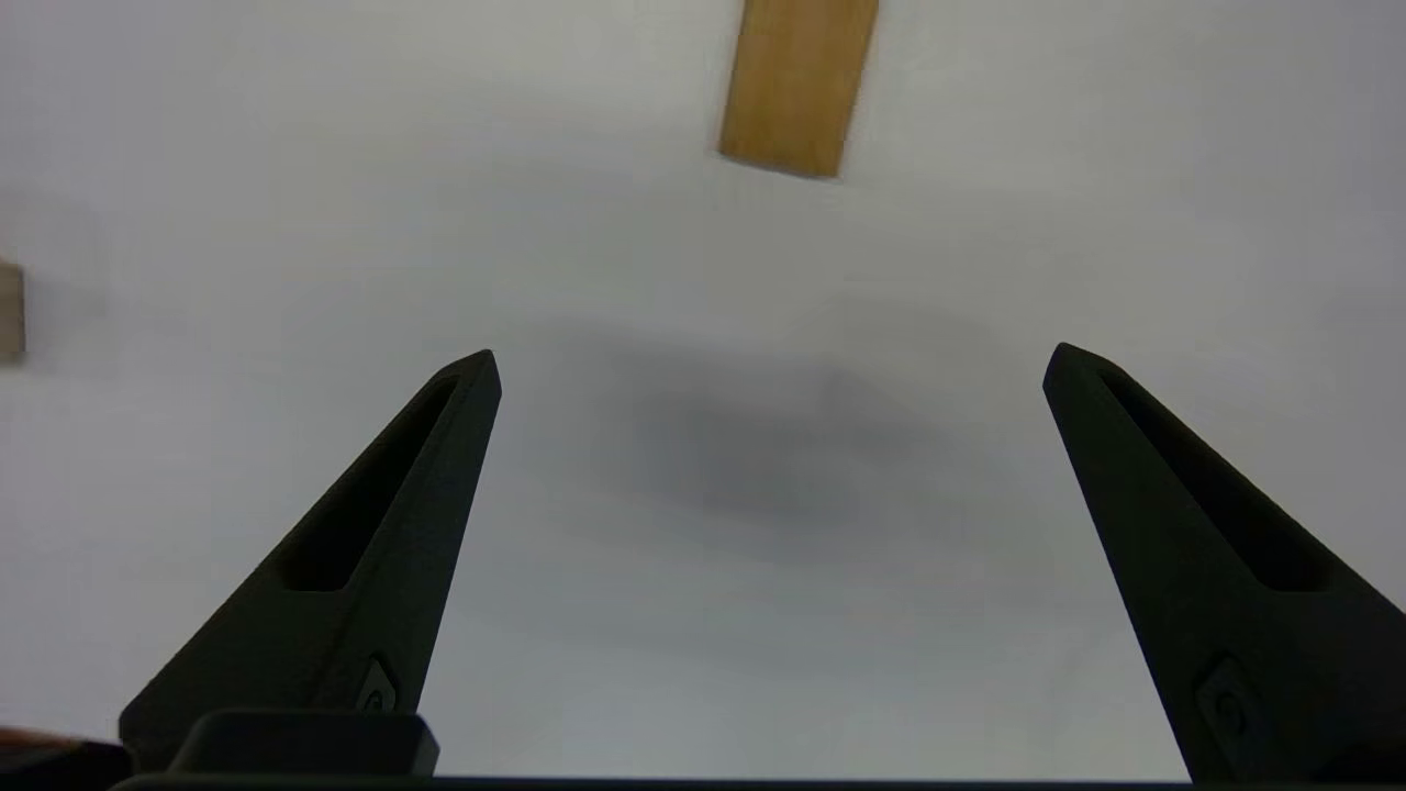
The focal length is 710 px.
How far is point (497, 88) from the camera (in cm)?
20.4
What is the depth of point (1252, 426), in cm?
24.4
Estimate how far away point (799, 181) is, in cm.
21.4
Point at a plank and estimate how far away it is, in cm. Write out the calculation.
Location: (800, 87)
Endpoints: (733, 68), (859, 92)
Size in the image = sqrt((859 - 733)**2 + (92 - 68)**2) = 128 px
Actual size ~ 3.5 cm
Distance from the camera = focal length * actual size / size in the image = 710 * 3.5 / 128 = 19.4 cm
